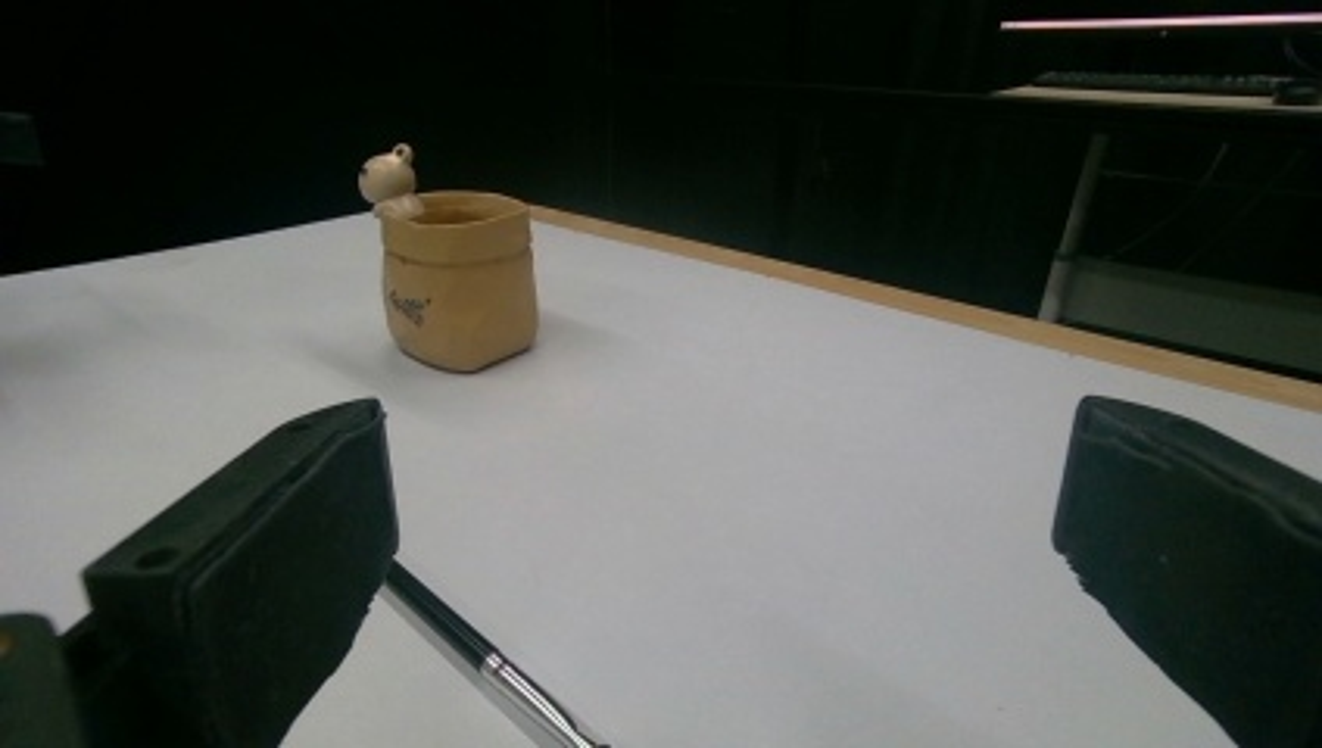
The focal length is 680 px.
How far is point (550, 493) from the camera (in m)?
0.261
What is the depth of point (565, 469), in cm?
27.6
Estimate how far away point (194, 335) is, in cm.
38.8
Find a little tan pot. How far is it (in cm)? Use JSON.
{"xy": [456, 275], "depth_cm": 32.7}
